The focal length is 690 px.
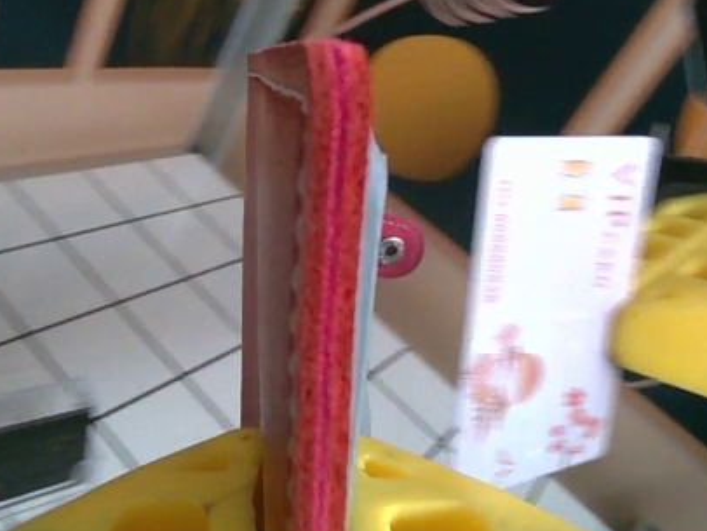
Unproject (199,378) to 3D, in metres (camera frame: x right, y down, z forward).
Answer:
(-0.143, 0.104, 0.633)

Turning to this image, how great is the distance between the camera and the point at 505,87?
78.3cm

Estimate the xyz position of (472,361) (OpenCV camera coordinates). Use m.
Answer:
(0.026, 0.021, 0.157)

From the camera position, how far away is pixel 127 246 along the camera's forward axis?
724mm

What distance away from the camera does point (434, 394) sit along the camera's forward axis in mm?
798

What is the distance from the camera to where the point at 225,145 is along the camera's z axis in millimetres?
990

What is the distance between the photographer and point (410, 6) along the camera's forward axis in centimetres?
81.4

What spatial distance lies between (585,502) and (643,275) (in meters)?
0.734

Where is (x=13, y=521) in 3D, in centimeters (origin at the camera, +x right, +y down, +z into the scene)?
(-22.0, 16.6, 43.5)

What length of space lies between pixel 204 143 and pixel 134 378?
48.8 centimetres

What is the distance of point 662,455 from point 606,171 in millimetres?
717

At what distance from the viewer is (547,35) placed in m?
0.747

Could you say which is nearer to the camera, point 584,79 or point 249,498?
point 249,498

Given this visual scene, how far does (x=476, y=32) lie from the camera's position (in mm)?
783

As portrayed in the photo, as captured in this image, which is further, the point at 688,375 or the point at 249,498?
the point at 688,375

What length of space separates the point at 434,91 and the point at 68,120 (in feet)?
1.430

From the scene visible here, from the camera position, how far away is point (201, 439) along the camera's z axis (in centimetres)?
58.4

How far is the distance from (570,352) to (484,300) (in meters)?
0.034

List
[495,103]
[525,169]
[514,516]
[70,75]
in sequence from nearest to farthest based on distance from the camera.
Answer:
[514,516], [525,169], [70,75], [495,103]

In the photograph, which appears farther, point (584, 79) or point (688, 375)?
point (584, 79)

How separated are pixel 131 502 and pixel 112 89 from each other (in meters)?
0.805

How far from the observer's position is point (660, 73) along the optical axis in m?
0.703

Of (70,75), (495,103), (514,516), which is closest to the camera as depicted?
(514,516)
